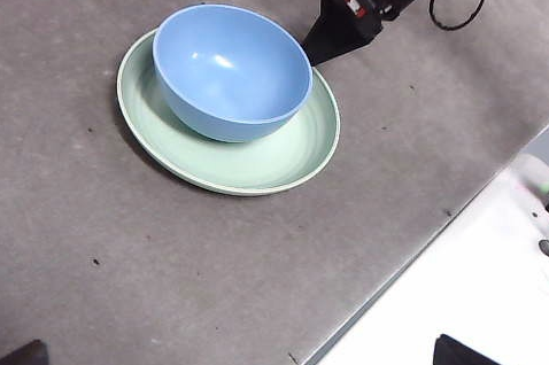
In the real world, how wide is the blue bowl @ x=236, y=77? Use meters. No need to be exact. My estimate is 0.13 m.
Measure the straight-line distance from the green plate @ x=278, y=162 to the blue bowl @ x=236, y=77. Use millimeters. roughly 100 mm
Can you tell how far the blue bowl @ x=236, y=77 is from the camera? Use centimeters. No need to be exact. That's 50 cm.
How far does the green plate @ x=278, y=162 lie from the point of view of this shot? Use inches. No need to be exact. It's roughly 18 in from the lens.
